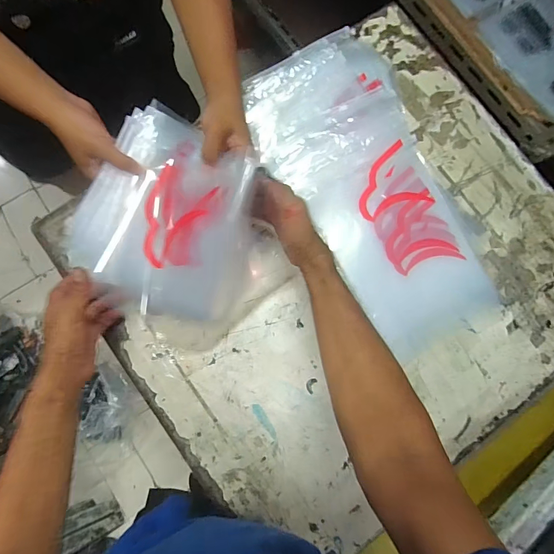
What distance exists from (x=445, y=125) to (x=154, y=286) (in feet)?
1.719

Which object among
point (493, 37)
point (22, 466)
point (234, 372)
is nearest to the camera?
point (22, 466)

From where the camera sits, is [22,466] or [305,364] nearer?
[22,466]

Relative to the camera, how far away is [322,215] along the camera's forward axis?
56.1cm

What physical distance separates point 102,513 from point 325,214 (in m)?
1.125

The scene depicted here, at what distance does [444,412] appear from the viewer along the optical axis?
53.5 cm

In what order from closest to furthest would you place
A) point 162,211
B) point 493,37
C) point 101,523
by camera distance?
point 162,211 < point 493,37 < point 101,523

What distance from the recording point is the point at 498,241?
57.8cm

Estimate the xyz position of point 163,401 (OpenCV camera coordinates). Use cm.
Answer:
(-16.0, 17.4, 51.4)

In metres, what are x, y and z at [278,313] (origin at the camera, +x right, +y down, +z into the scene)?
(0.002, 0.054, 0.546)

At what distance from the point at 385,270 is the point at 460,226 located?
0.474 ft

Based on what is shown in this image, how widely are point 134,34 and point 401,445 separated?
2.157 ft

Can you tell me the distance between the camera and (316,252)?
42.1cm

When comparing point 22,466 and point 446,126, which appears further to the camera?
point 446,126

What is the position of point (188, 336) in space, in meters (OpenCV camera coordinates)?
(-0.128, 0.087, 0.531)

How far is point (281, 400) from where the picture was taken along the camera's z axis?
0.527m

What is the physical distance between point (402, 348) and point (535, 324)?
0.212m

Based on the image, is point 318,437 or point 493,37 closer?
point 318,437

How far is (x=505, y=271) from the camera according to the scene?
57.2 centimetres

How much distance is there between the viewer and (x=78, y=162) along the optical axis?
0.475 metres

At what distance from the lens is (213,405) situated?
1.704 ft

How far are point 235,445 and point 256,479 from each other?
54 millimetres

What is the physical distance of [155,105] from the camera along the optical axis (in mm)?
508
